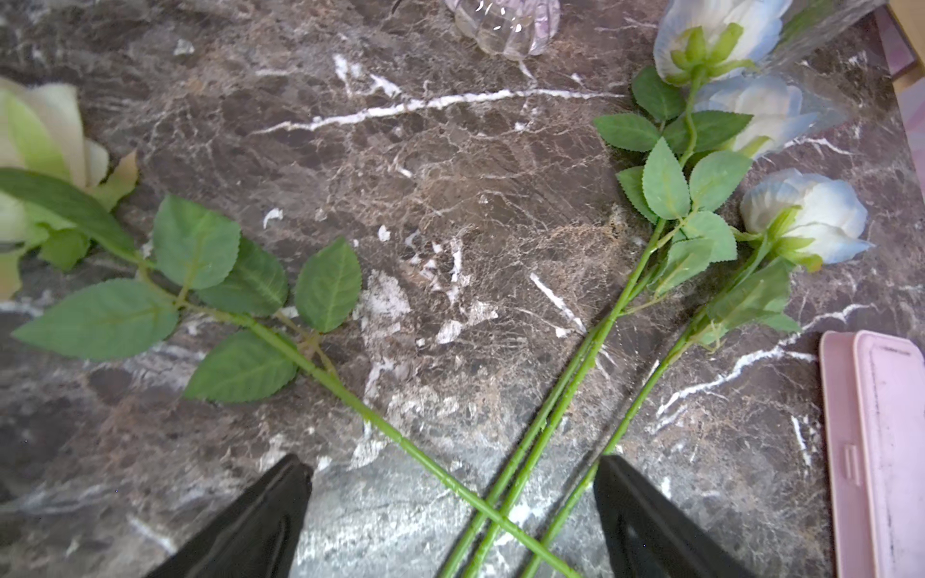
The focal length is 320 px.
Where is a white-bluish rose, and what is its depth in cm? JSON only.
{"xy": [762, 97], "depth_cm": 23.0}
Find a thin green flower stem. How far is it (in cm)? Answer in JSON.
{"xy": [621, 304], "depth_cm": 22.5}
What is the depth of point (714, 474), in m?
0.241
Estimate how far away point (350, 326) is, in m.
0.186
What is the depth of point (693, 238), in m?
0.235
